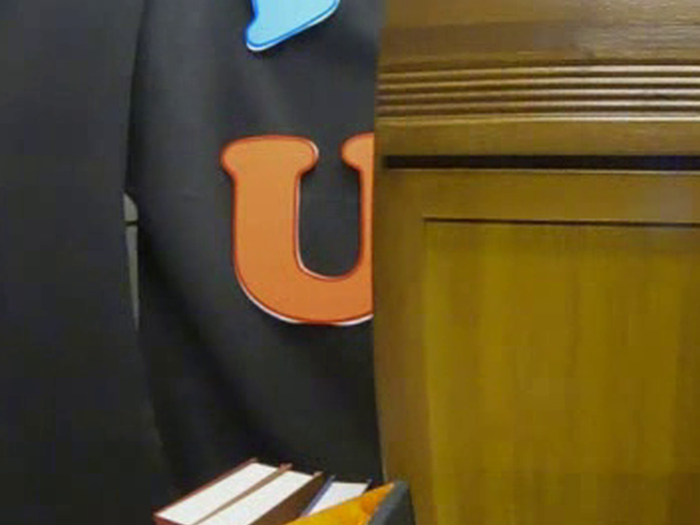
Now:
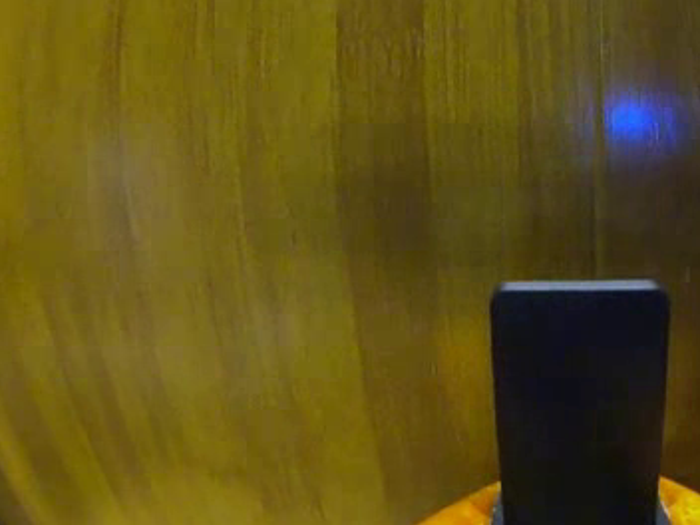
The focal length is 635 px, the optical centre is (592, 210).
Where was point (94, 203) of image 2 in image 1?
[546, 415]
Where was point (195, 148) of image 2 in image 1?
[610, 399]
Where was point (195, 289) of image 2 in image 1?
[598, 454]
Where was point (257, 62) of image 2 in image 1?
[644, 370]
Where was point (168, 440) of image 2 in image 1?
[558, 516]
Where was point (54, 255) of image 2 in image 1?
[515, 434]
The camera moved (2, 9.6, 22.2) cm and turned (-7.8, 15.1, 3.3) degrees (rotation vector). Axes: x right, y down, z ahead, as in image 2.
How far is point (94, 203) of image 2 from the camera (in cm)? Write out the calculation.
Same point in image 1: (546, 415)
Lens distortion: too large to triangulate
Depth ≈ 13.5 cm
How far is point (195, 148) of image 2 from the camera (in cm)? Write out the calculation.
Same point in image 1: (610, 399)
Lens distortion: too large to triangulate
Depth ≈ 13.6 cm
